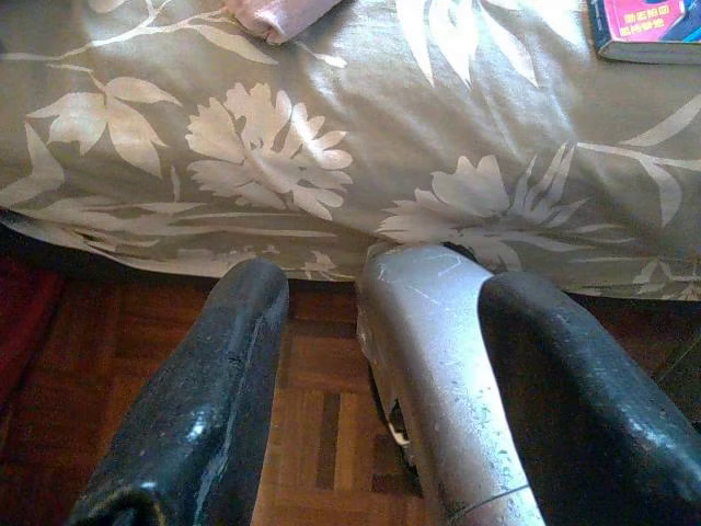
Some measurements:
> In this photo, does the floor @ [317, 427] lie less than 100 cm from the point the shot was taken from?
yep
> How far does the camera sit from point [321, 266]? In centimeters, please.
approx. 42.6 cm
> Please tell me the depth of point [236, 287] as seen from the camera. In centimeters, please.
approx. 8.4 cm
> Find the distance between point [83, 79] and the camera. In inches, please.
approx. 10.2 in
